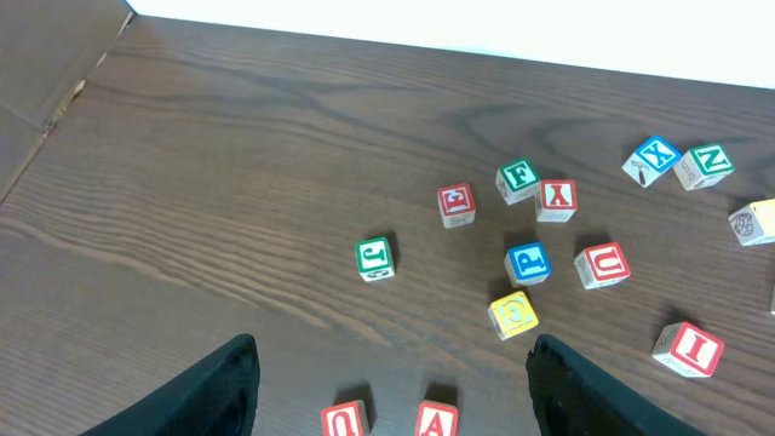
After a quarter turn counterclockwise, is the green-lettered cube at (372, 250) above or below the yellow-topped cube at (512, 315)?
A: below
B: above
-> A
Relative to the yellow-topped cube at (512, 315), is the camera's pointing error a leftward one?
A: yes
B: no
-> A
